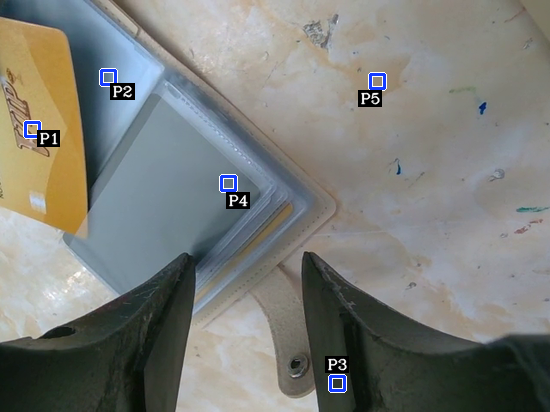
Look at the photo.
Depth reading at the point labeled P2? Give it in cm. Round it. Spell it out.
Fourteen centimetres.
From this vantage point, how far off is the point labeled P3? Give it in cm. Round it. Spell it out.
Nine centimetres.
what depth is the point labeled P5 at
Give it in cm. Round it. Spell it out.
Thirteen centimetres.
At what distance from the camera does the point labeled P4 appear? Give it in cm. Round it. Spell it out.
Thirteen centimetres.
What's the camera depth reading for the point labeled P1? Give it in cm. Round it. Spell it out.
Fourteen centimetres.
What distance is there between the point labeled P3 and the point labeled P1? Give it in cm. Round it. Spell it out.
Fourteen centimetres.
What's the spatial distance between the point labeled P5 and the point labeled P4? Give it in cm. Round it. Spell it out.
Six centimetres.
